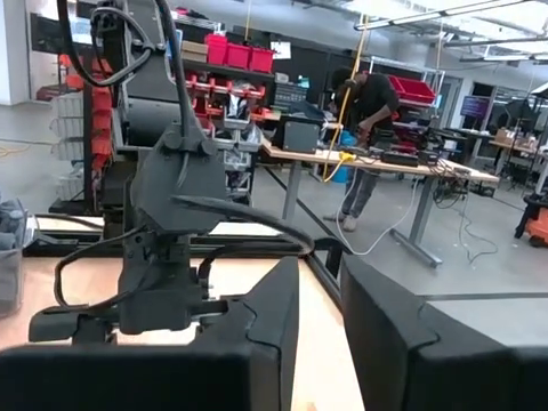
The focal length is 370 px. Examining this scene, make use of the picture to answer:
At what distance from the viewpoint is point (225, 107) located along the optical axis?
6.915 feet

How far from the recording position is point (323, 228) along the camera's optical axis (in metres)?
3.12

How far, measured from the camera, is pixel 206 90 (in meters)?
2.05

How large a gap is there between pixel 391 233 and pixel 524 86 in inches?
137.85

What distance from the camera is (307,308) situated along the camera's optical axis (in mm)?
613

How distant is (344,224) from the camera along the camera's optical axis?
3253 millimetres

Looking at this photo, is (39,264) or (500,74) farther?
(500,74)

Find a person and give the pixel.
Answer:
(368, 120)

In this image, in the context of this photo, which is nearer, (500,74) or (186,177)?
(186,177)

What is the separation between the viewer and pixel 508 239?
3593 mm

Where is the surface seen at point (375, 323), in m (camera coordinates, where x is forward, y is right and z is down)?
(0.075, 0.021, 0.024)

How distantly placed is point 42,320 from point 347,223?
120.71 inches

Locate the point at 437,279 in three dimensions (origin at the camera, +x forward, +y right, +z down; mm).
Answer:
(2584, 1162, 522)

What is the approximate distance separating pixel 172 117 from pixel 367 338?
304 mm

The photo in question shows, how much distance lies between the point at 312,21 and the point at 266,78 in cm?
302.1

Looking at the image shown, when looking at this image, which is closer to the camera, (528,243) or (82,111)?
(82,111)

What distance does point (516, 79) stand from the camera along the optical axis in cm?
495.0

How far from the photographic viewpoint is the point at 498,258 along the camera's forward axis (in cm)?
308.6
